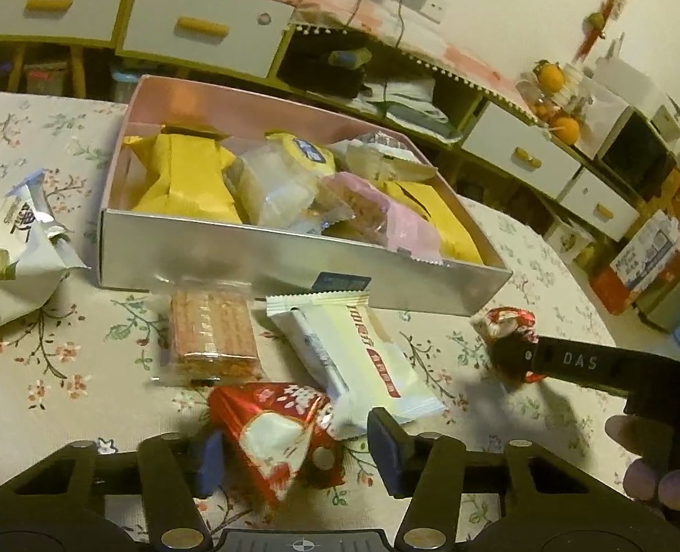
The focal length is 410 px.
Figure out whether the surface at (556, 348) or the surface at (169, 57) is nearer the camera. -> the surface at (556, 348)
The surface at (551, 422) is how far from the camera? -> about 24.9 centimetres
The surface at (62, 181) or the surface at (489, 161), which one's closer? -> the surface at (62, 181)
Distance of the surface at (628, 197) from the lens? -> about 130.9 centimetres
